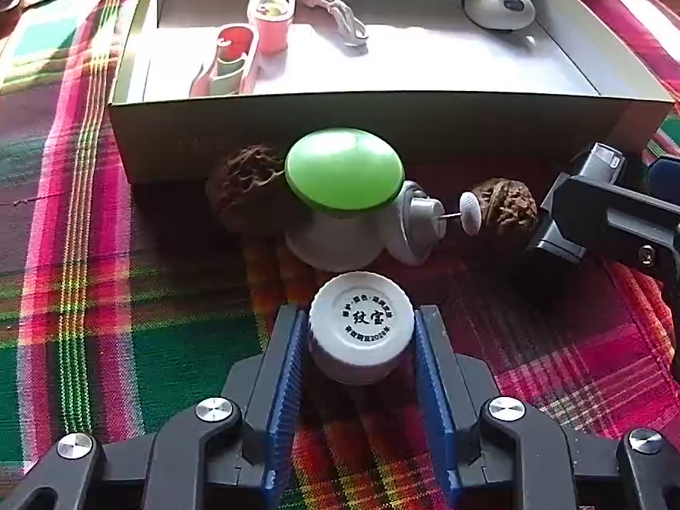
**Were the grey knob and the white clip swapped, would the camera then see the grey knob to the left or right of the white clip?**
left

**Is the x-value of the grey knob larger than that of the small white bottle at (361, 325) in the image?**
yes

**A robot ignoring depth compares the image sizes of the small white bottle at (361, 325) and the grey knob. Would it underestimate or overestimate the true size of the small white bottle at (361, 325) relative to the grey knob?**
overestimate

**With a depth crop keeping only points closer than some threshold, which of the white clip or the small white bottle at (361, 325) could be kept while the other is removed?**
the small white bottle

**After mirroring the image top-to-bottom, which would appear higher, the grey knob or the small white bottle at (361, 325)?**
the small white bottle

